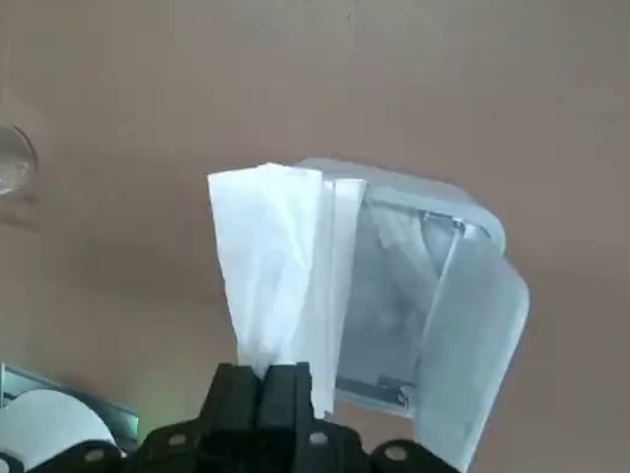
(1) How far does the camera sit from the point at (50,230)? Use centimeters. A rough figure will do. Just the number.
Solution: 45
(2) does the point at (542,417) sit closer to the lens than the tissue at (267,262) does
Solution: No
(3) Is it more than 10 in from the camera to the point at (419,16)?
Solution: Yes
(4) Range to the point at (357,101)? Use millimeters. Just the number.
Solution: 376
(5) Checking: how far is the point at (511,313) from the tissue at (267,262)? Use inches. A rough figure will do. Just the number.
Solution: 4
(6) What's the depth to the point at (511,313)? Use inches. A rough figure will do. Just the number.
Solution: 7
